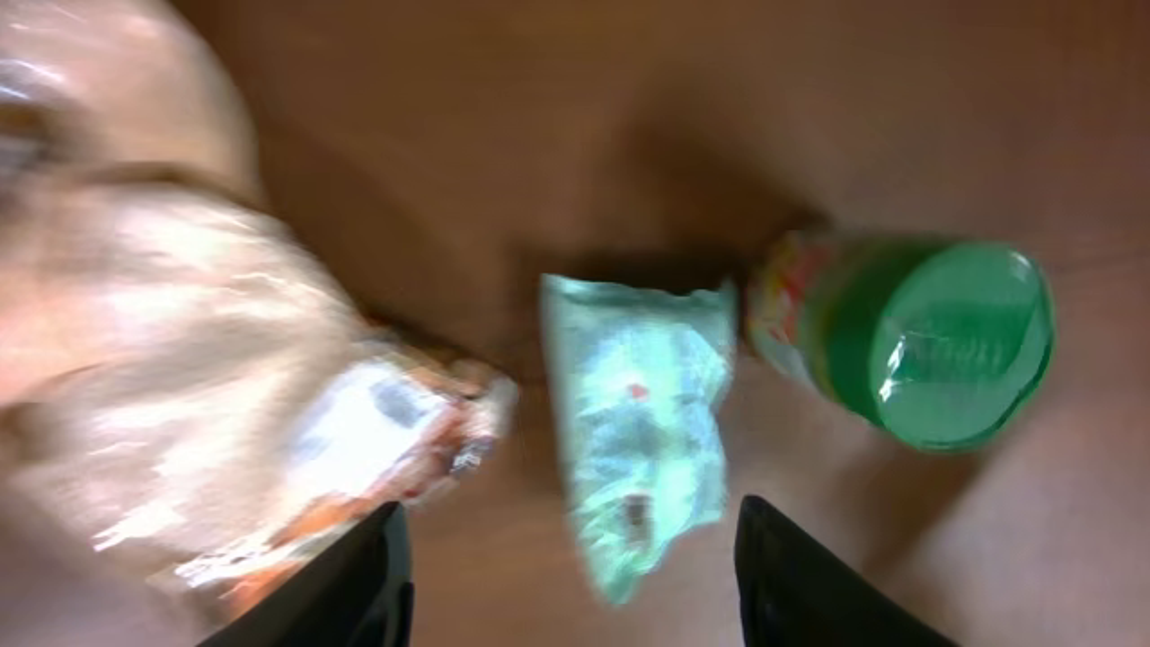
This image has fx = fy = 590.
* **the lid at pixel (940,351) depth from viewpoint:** 6.9 inches
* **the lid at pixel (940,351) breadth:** 2.7 inches
